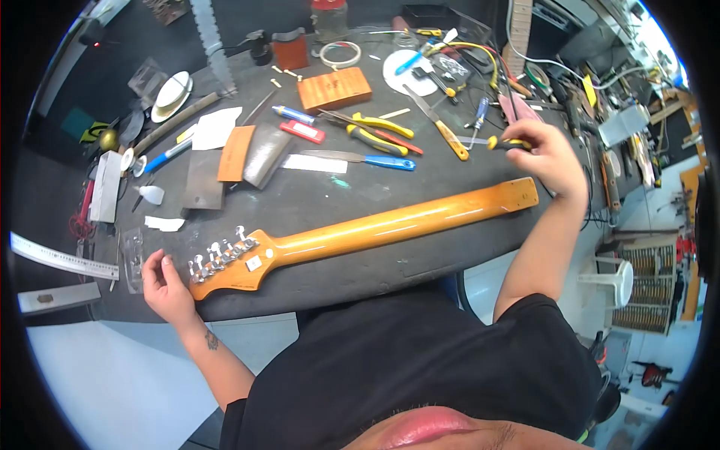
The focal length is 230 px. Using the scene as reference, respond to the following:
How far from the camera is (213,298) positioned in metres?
0.323

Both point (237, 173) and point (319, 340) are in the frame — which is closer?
point (319, 340)

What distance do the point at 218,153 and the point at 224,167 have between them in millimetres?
31

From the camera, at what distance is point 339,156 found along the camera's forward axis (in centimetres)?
36.3

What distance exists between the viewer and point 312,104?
35.0 centimetres

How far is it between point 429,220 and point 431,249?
0.176 ft

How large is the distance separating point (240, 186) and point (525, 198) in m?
0.511

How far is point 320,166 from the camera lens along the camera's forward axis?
0.366 metres

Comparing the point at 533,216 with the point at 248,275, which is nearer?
the point at 248,275

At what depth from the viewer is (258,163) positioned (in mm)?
332

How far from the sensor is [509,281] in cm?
35.4

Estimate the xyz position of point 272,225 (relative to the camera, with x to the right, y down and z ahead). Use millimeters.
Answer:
(-145, 2, 347)

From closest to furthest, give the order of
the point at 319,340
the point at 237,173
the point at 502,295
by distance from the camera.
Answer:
the point at 319,340
the point at 237,173
the point at 502,295

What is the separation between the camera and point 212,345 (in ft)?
0.966

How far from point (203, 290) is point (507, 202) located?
1.773ft

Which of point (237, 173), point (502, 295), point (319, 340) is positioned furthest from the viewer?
point (502, 295)

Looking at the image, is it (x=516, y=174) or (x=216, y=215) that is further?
(x=516, y=174)

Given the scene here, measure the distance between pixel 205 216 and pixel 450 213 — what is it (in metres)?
0.416

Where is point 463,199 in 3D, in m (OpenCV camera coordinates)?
(0.167, -0.041, 0.358)

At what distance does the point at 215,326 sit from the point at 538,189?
1505 mm

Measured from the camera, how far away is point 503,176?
1.255 ft

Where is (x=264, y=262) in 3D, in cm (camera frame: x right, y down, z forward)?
(-14.5, 5.7, 31.2)

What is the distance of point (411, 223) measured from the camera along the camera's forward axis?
1.105 ft
